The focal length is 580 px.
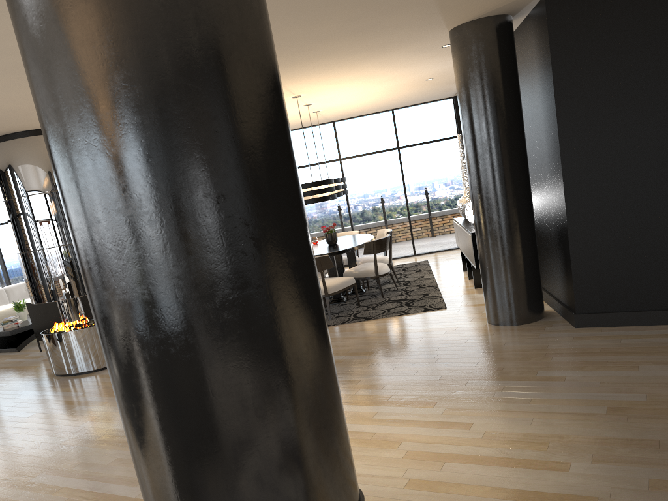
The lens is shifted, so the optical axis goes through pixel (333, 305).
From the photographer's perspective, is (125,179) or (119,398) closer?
(125,179)

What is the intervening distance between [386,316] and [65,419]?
11.5 feet

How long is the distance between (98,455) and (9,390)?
10.1 ft

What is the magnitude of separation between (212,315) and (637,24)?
4105 millimetres

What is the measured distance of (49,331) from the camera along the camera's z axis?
6738 millimetres

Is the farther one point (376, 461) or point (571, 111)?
point (571, 111)

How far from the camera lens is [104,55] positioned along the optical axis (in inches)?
72.4

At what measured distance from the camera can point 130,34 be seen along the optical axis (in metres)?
1.83

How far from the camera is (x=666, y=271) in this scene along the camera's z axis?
463 centimetres

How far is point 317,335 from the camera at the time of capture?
228 cm

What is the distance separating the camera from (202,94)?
1.93 metres

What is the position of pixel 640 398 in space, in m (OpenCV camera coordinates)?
(1.87, 0.57, 3.51)

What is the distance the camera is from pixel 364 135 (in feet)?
35.1

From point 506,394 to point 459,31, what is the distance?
3.19 m

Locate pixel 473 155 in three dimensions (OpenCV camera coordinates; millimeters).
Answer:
(1272, -1371, 5259)

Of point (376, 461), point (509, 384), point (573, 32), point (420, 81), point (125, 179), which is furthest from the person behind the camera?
point (420, 81)

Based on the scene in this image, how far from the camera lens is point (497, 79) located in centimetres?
499

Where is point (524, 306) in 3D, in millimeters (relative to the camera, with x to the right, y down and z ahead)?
(1791, 12, 5406)

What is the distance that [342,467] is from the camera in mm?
2393

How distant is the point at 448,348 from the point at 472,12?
2.80 metres

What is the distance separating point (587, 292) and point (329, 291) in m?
3.07

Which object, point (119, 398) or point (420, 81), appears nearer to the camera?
point (119, 398)

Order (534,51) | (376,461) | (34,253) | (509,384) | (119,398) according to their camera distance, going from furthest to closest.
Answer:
(34,253), (534,51), (509,384), (376,461), (119,398)
